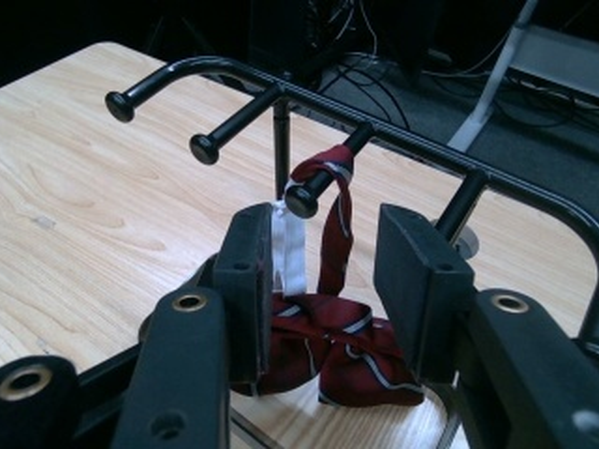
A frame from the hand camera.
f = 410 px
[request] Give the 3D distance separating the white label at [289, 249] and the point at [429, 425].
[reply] About 0.5 feet
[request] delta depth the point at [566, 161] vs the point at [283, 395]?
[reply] About 4.0 feet
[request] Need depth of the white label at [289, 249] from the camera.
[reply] About 0.6 feet
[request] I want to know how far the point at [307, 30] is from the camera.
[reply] About 5.3 feet
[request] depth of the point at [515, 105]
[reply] About 5.6 feet
